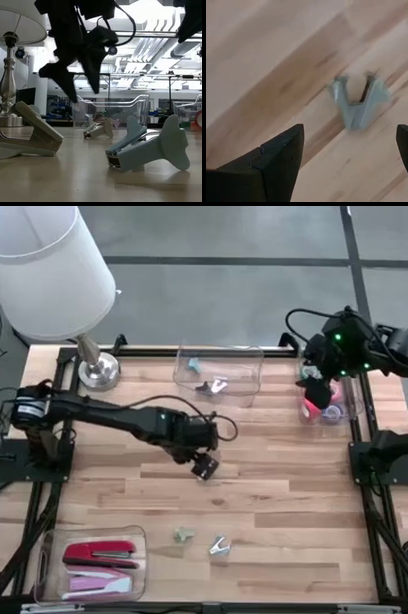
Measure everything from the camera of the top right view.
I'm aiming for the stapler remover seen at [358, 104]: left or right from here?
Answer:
Relative to the gripper, the stapler remover seen at [358, 104] is on the right.
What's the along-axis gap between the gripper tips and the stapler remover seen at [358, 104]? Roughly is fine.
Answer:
In the pointing direction, the distance still to close between the jaws and the stapler remover seen at [358, 104] is 7 centimetres.
